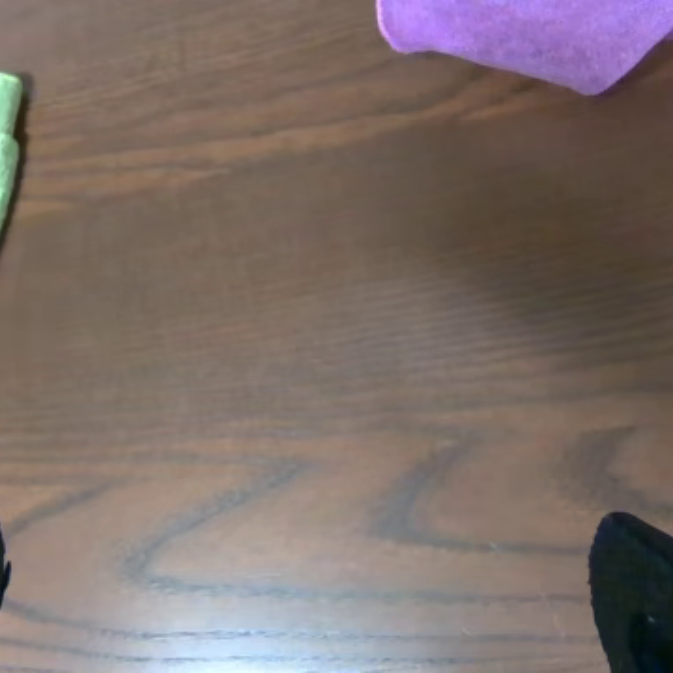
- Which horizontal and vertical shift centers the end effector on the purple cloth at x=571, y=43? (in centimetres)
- 13.4 cm to the right, then 7.8 cm up.
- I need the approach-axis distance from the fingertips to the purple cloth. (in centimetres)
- 25.2 cm.
